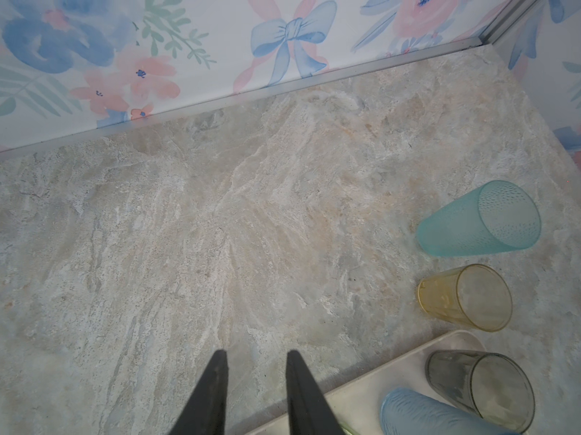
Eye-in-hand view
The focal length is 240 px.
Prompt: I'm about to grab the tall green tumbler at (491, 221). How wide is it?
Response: It measures about 7.6 centimetres.

